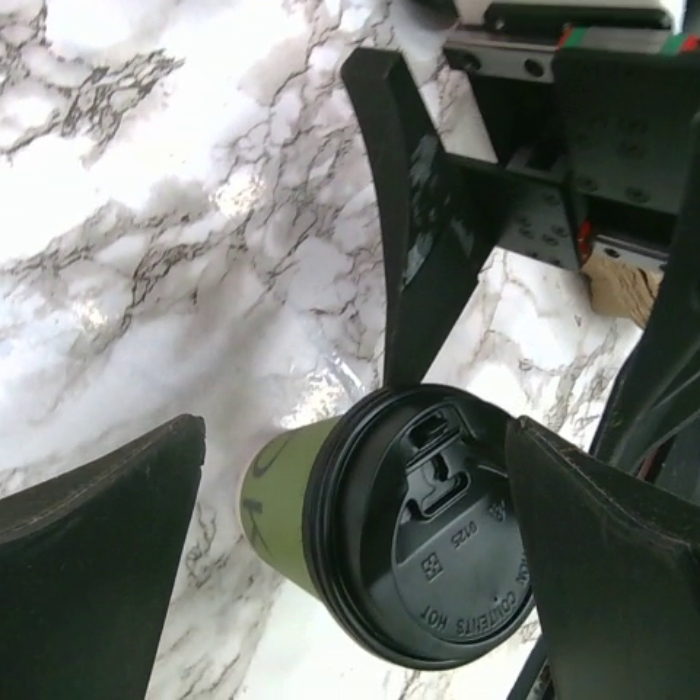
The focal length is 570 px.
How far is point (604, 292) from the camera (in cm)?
40.6
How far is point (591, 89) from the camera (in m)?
0.14
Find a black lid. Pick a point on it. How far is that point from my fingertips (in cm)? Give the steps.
Where the fingertips would meet: at (352, 429), depth ~ 14.9 cm
Black lid: at (417, 550), depth ~ 16.3 cm
Ahead = object depth - fingertip depth = 16.3 - 14.9 = 1.4 cm
Right of the fingertips ~ 1.8 cm
Down from the fingertips ~ 3.7 cm
Straight-line distance = sqrt(ahead**2 + right**2 + down**2) = sqrt(1.4**2 + 1.8**2 + 3.7**2) = 4.3 cm
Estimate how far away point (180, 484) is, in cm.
13.1
